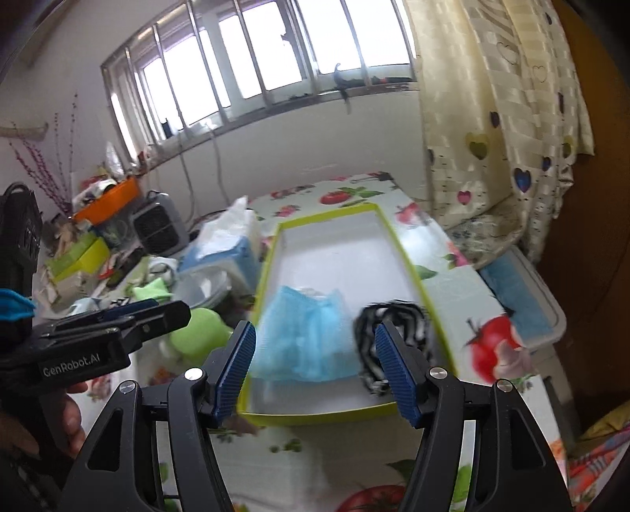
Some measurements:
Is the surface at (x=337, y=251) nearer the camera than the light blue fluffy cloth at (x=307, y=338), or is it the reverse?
light blue fluffy cloth at (x=307, y=338)
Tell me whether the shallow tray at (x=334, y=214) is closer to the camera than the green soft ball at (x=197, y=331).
no
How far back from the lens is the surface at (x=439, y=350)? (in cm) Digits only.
15.6
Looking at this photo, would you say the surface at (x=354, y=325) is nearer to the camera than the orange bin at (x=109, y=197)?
yes
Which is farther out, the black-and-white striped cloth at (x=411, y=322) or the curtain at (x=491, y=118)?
curtain
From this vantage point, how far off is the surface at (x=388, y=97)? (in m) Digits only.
0.508
